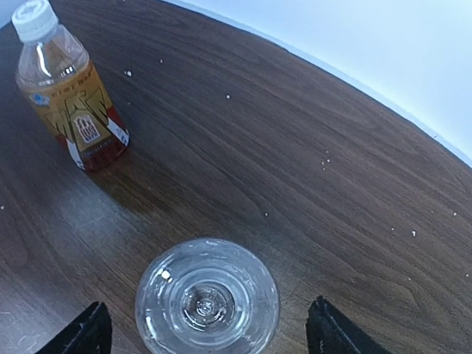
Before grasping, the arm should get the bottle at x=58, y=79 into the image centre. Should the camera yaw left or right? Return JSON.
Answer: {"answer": "left"}
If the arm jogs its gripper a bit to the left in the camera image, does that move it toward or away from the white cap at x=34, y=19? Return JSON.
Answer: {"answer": "toward"}
